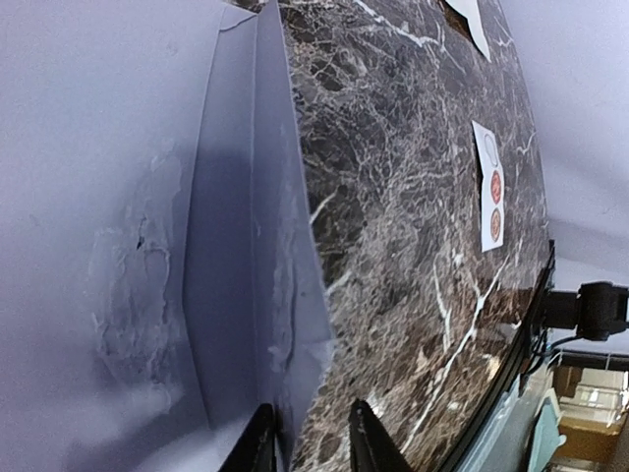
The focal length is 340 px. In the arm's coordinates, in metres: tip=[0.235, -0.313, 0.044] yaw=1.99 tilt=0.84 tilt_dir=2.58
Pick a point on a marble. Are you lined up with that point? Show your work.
Marble: at (394, 81)
Where the gripper would land if lowered vertically: (260, 387)
Offset right in the picture ≈ 0.095 m
Offset up in the picture ≈ 0.145 m
Picture right, in the arm's axes = (cos(yaw), sin(yaw)) = (cos(1.99), sin(1.99)) = (-0.407, 0.913)
Picture up, in the arm's axes = (-sin(yaw), cos(yaw)) = (-0.913, -0.407)
Move = offset right × picture right + offset up × picture up = 0.095 × (-0.407, 0.913) + 0.145 × (-0.913, -0.407) = (-0.171, 0.028) m
Goal = tip + move = (0.235, -0.313) + (-0.171, 0.028) = (0.064, -0.285) m
Distance to move = √((-0.171)² + 0.028²) = 0.173 m
Lined up (within 0.02 m)? 0.173 ≥ 0.02, so no
